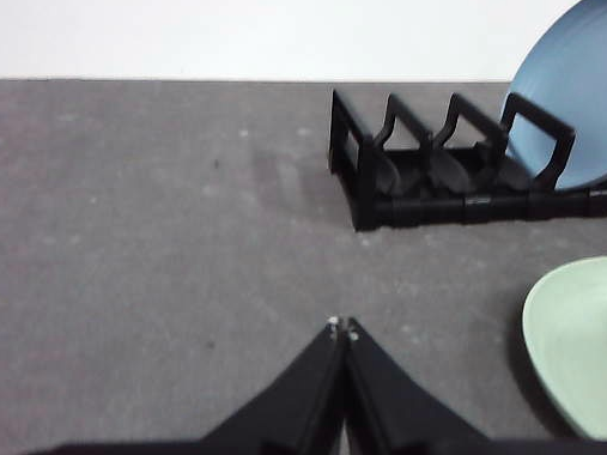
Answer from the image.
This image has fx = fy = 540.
1. need distance the point at (83, 217) to the point at (477, 26)
(in inches)
distance from the point at (83, 217) to the point at (477, 26) is roughly 24.2 inches
2. Depth to the point at (489, 201), please. (in inches)
The depth at the point at (489, 201) is 17.3 inches.
3. The point at (26, 110) is how far from the camera? (in inches)
The point at (26, 110) sits 24.3 inches from the camera.
4. is the point at (477, 26) nearer to camera compared to the point at (284, 213)
(yes/no)
no
5. Please report the distance between the lens and the point at (85, 337). (in inches)
The point at (85, 337) lies at roughly 12.4 inches from the camera.
6. Going by depth from the camera, is the point at (83, 217) the nearer one relative to the point at (238, 345)? (yes/no)
no
